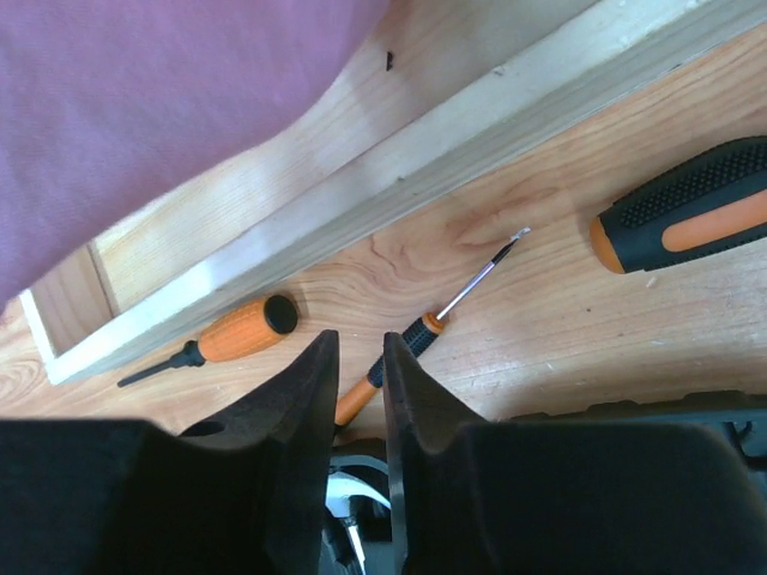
**Drag the black-and-orange handle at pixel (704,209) horizontally toward the nearest side edge of the frame. Which of its sides is at the front, right or left?**
right

**In the camera view, is neither 'the gripper is right of the black-and-orange handle' nor 'the black-and-orange handle is left of the gripper' false?**
no

